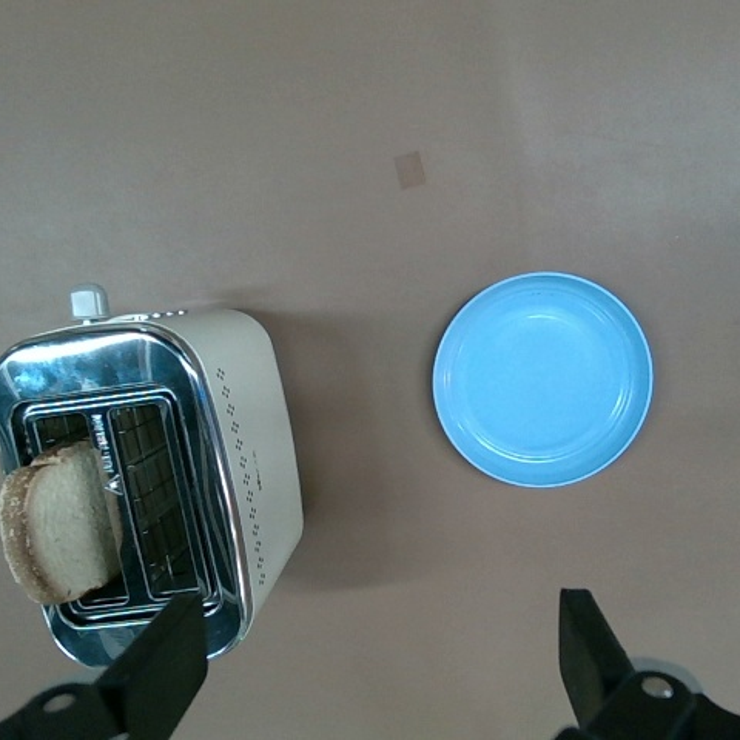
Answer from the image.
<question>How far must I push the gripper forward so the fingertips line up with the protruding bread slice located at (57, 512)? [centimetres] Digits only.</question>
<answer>21.5</answer>
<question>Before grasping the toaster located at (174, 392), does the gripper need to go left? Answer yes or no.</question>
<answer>Yes.</answer>
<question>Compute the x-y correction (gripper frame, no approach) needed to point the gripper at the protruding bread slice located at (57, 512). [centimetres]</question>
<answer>left 22.7 and down 4.5</answer>
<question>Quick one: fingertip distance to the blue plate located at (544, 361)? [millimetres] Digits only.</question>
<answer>416</answer>
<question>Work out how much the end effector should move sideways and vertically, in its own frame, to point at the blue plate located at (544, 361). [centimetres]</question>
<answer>right 12.1 and up 4.2</answer>
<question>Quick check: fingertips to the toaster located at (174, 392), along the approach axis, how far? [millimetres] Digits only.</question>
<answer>229</answer>
